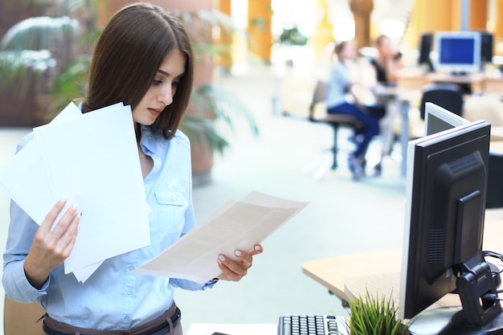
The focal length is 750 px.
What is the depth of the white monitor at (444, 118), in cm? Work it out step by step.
Edge pixels: (424, 122), (470, 122)
Actual size ≈ 11.7 cm
Size in the image = 470 - 424 = 46 px
Depth = focal length * actual size / size in the image = 750 * 11.7 / 46 = 190.8 cm
